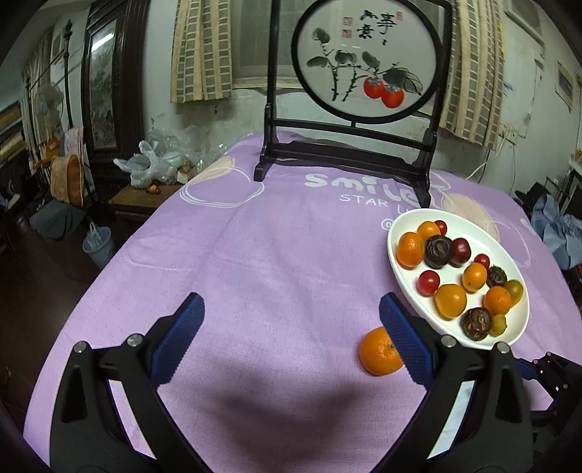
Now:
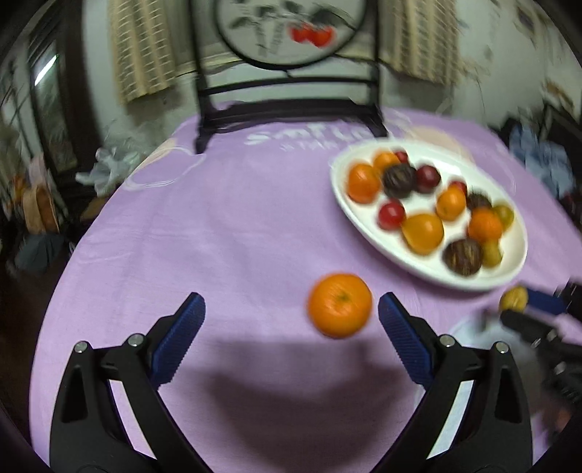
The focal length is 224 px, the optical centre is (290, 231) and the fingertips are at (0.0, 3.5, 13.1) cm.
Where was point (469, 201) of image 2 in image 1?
[489, 274]
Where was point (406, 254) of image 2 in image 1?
[435, 317]
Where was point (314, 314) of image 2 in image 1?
[365, 355]
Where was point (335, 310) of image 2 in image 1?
[384, 354]
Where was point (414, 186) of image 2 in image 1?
[448, 258]
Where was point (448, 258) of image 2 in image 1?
[465, 323]
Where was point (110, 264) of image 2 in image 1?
[166, 275]
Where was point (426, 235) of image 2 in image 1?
[453, 305]
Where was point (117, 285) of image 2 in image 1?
[174, 298]
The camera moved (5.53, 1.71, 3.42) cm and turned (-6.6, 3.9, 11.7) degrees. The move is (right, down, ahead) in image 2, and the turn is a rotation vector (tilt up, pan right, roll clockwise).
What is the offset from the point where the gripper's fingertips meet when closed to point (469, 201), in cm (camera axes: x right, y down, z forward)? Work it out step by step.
In image 1: (489, 274)
Lens distortion: too large to triangulate
Estimated depth ~ 21.3 cm
Right of the camera ~ 22.5 cm
Down from the camera ~ -3.7 cm
From the fingertips = (right, down, depth) - fingertips = (22.5, -3.7, 21.3) - (0.0, 3.5, 13.1) = (22.5, -7.2, 8.2) cm
Between the fingers? no
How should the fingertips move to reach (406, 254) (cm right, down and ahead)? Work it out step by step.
In image 1: (435, 317)
Lens distortion: too large to triangulate
Estimated depth ~ 18.3 cm
Right of the camera ~ 10.4 cm
Down from the camera ~ 2.1 cm
From the fingertips = (right, down, depth) - fingertips = (10.4, 2.1, 18.3) - (0.0, 3.5, 13.1) = (10.4, -1.4, 5.2) cm
Between the fingers? no
